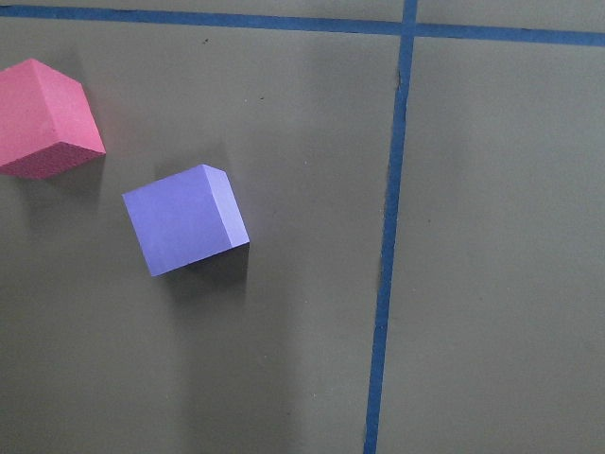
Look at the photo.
From where the picture was taken, the spot at (187, 205) is about 28.9 centimetres away.
The distance between the lens and the spot at (145, 67) is 35.3 centimetres.
The spot at (281, 155) appears at a camera distance of 34.8 centimetres.
Of the spot at (190, 72) and the spot at (156, 235), the one sitting further away is the spot at (190, 72).
From where the picture was taken, the spot at (498, 36) is about 33.4 centimetres away.
The spot at (130, 136) sits 35.5 centimetres from the camera.
